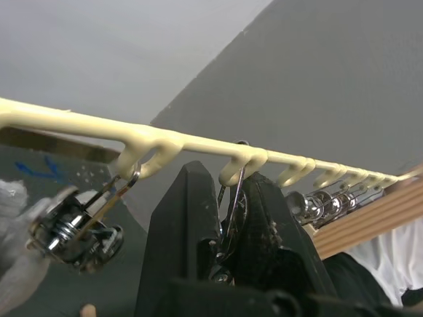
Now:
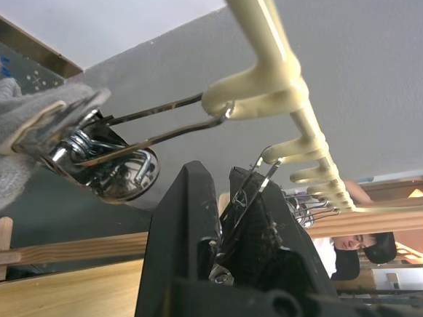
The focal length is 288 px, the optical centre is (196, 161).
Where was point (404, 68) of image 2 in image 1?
[409, 35]
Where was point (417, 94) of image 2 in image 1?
out of view
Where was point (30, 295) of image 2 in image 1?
out of view
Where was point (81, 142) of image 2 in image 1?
moved
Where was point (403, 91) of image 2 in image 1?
[419, 55]
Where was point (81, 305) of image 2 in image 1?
out of view
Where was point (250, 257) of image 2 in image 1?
on the gripper
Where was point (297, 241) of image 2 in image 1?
on the gripper
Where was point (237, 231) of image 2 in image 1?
on the gripper
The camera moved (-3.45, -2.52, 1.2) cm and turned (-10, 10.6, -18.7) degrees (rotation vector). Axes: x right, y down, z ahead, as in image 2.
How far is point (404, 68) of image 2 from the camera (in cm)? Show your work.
In image 1: (409, 35)
Lens distortion: too large to triangulate
Depth ≈ 55.9 cm
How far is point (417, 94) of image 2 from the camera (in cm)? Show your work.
In image 1: out of view, so can't triangulate
Depth ≈ 55.4 cm
